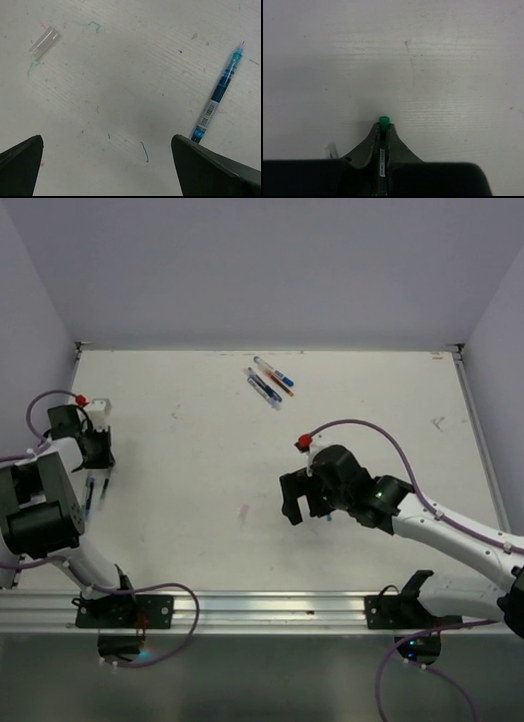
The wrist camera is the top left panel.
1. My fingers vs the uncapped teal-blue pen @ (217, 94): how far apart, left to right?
right by 0.11 m
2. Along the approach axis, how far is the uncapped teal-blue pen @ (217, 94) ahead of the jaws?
0.07 m
